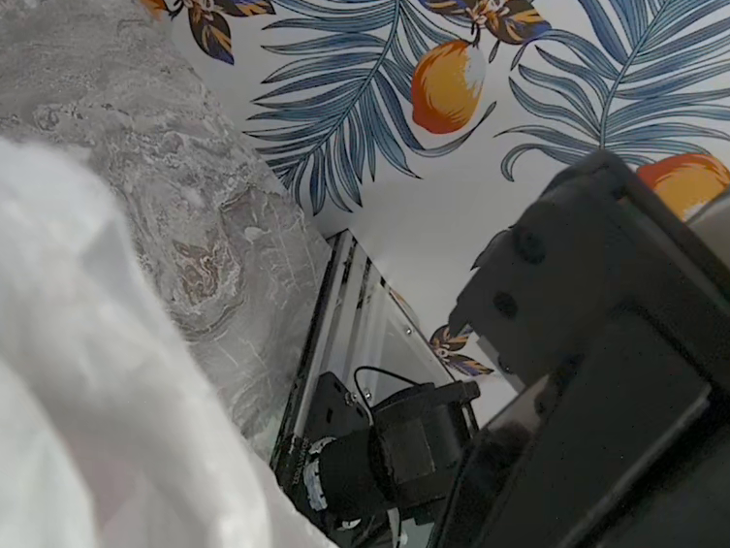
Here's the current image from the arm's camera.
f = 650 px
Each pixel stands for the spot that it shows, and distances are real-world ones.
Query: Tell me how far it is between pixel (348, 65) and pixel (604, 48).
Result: 24.1 cm
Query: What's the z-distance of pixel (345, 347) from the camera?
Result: 65.8 cm
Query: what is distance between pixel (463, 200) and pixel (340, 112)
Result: 16.1 cm
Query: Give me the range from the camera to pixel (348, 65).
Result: 67.2 cm
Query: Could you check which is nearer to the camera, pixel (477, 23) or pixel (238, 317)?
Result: pixel (238, 317)
